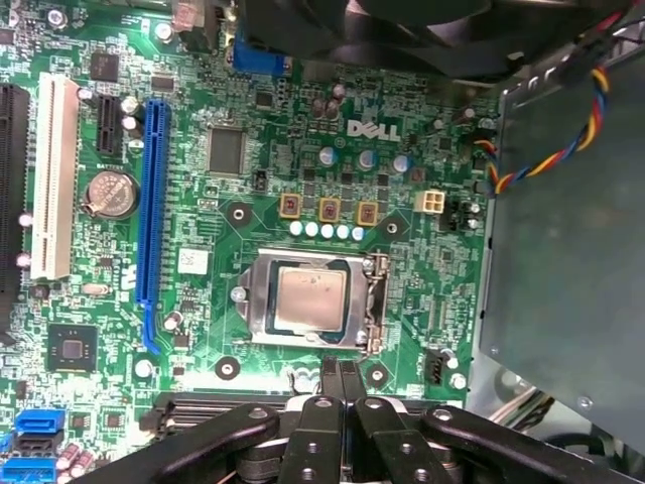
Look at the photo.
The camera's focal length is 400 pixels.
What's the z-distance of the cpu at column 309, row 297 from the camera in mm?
191
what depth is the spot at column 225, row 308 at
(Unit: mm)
194
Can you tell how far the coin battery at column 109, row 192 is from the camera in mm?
178
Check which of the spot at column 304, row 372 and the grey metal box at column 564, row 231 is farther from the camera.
spot at column 304, row 372
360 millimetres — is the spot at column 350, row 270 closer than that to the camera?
Yes.
